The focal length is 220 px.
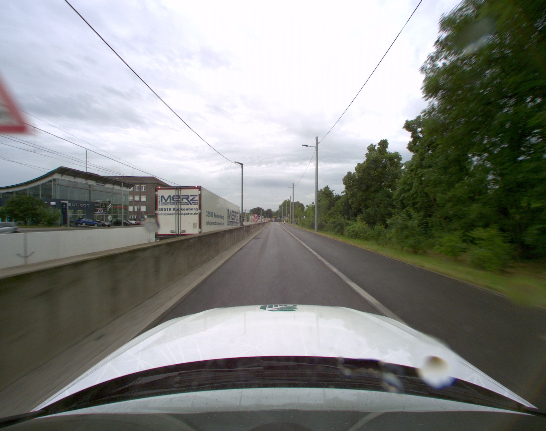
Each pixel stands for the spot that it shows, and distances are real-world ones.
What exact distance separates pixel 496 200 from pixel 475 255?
409 centimetres

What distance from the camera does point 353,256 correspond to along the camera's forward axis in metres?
8.30

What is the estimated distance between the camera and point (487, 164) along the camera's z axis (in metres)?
9.69

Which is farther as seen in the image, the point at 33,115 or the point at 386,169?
the point at 386,169

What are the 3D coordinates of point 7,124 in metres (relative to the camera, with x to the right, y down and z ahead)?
(-2.17, -0.73, 1.87)

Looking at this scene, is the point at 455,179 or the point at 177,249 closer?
the point at 177,249

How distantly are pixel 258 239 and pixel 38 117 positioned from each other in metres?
14.7

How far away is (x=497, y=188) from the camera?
925cm

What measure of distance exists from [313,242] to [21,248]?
1440cm

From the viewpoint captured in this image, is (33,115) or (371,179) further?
(371,179)

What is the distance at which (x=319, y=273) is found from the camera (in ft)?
20.4

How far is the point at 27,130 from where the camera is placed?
1873 mm

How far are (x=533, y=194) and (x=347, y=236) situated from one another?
12164 mm

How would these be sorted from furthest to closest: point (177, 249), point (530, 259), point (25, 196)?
point (25, 196) > point (530, 259) > point (177, 249)

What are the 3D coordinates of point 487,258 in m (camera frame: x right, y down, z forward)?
(7.01, 1.38, 7.23)

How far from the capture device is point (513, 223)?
11052 millimetres

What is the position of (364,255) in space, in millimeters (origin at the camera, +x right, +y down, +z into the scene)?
(3547, 1527, 8640)

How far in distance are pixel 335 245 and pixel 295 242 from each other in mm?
3170

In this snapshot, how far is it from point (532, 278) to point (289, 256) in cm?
707

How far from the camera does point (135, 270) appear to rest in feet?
12.2

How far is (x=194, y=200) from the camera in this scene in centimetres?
1206

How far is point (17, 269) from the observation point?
9.68 m

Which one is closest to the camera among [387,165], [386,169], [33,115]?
[33,115]
